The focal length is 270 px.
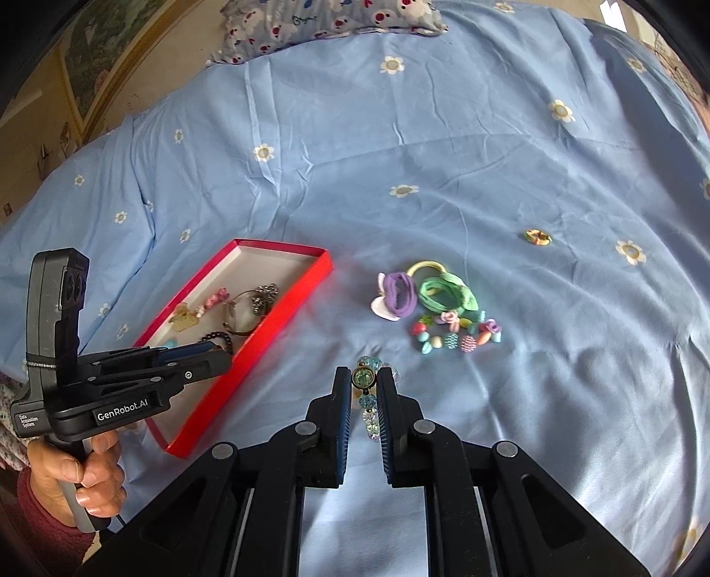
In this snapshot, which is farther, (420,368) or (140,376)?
(420,368)

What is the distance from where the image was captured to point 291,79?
0.427 meters

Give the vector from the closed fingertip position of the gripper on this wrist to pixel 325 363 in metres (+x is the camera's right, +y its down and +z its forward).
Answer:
(-0.032, 0.015, 0.104)

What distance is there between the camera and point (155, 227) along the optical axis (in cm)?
69.6

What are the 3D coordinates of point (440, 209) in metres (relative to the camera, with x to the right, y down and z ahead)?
(0.102, -0.122, 0.327)

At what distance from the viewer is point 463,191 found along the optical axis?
345 mm

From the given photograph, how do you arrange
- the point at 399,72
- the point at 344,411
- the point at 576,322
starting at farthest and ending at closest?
the point at 399,72 → the point at 576,322 → the point at 344,411

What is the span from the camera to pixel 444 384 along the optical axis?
18.6cm

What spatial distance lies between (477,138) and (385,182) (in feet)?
0.591

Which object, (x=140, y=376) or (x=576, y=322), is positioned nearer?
(x=140, y=376)

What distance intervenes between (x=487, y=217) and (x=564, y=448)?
0.265m

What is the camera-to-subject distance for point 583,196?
27.1 cm

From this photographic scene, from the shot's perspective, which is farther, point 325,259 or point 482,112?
point 482,112

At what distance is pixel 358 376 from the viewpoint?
0.410 ft

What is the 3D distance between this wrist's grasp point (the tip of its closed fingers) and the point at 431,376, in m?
0.085

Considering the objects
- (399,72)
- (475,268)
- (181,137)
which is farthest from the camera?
(181,137)

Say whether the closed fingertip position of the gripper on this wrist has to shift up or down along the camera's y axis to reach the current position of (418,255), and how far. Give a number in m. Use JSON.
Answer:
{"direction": "up", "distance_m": 0.086}

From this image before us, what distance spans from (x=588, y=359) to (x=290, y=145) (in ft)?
1.955

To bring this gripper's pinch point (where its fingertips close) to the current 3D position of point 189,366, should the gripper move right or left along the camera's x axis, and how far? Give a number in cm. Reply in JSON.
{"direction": "left", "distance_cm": 11.8}

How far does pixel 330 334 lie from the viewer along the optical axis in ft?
0.835

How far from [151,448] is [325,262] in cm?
30.5

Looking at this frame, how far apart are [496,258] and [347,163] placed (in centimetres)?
35.4

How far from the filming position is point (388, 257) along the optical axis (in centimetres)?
29.4

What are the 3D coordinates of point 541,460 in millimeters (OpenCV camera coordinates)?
(111, 95, 120)

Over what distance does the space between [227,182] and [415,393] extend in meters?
0.613

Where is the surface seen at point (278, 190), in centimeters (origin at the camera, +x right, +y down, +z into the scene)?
(-17.4, -23.9, 52.0)

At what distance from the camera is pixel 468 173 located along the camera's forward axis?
0.362 meters
